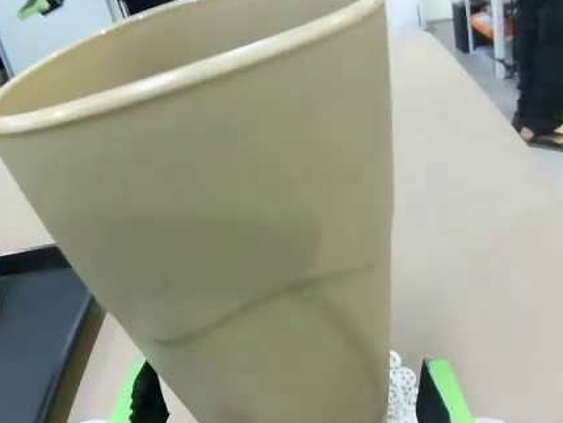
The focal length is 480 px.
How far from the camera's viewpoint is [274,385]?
0.104 metres

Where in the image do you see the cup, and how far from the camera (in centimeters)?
(239,241), 7.9 centimeters

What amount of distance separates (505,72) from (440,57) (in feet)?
7.826

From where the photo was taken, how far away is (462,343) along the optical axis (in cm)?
19.6

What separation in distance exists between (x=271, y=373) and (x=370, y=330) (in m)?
0.027

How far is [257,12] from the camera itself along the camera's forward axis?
12.7 centimetres

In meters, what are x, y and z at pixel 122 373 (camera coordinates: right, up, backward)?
(-0.081, -0.082, -0.224)

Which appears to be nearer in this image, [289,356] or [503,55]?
[289,356]

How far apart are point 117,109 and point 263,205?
2.7 centimetres

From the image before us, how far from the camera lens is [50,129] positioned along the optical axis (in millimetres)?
67

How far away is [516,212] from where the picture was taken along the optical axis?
0.258 meters

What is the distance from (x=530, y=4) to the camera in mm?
1616

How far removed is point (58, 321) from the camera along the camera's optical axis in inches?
10.37

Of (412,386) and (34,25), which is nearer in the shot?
(412,386)

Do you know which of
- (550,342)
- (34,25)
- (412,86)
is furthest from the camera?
(34,25)

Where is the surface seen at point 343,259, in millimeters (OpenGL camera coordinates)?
(12, -9, -92)

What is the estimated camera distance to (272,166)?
0.074 meters
